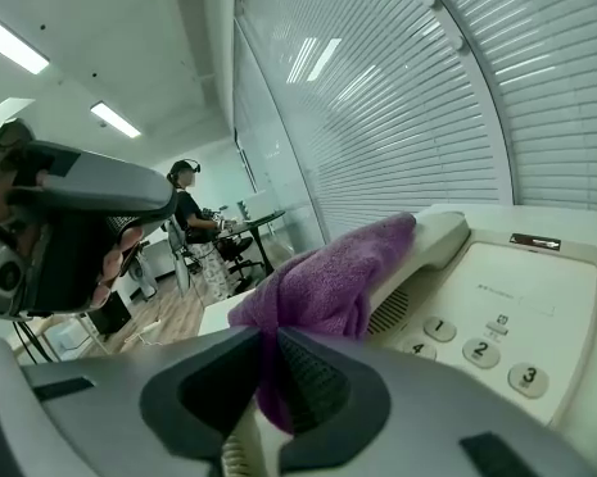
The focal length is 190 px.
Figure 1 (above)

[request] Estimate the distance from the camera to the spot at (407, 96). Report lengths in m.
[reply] 0.41 metres.
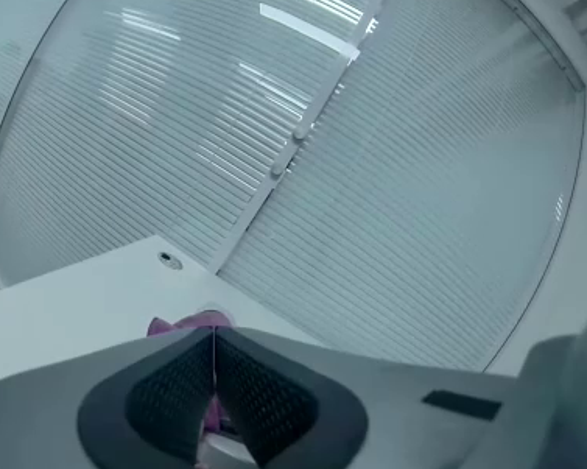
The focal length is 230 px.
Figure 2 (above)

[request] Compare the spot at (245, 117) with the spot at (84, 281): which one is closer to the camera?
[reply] The spot at (84, 281).
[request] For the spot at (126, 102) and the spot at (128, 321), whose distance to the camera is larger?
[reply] The spot at (126, 102).
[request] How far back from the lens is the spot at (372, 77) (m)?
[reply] 0.60 metres.
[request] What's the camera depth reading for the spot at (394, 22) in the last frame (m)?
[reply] 0.59 metres.
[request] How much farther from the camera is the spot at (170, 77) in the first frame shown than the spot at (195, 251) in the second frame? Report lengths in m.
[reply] 1.59 metres.
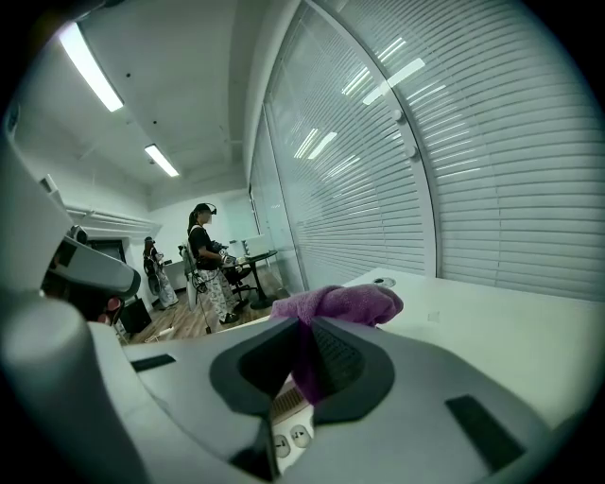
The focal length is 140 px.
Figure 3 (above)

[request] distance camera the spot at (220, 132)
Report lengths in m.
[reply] 2.43 metres.
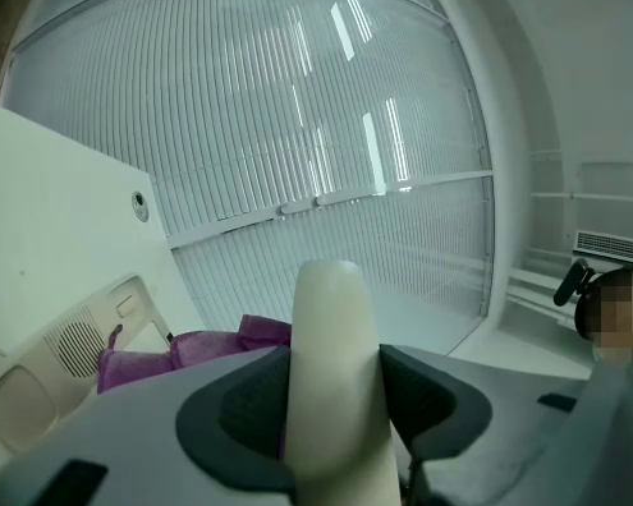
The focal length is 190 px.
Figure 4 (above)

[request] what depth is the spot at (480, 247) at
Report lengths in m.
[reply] 0.98 metres.
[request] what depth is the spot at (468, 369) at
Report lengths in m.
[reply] 0.06 metres.
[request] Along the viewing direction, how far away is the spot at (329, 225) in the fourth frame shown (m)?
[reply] 0.61 metres.
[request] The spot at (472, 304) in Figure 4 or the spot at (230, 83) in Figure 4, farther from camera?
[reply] The spot at (472, 304) in Figure 4.
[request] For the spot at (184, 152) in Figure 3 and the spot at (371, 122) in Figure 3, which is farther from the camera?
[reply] The spot at (184, 152) in Figure 3.
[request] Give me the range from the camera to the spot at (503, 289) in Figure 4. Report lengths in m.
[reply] 1.16 metres.
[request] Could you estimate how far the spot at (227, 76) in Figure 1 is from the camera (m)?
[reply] 1.81 metres.
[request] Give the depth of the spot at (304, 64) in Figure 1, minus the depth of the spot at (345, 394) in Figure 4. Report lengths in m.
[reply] 0.60 metres.
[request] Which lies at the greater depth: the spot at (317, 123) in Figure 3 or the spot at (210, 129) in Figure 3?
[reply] The spot at (210, 129) in Figure 3.
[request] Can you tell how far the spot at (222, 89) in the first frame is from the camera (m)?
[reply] 2.62 metres.
